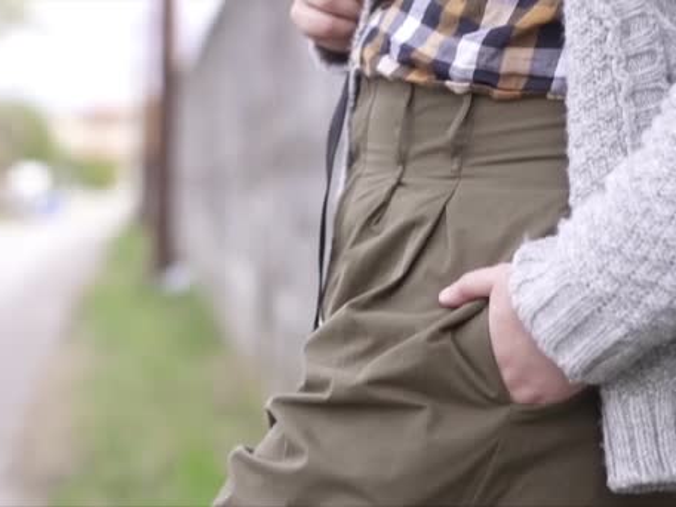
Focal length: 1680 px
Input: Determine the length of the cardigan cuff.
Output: 14cm
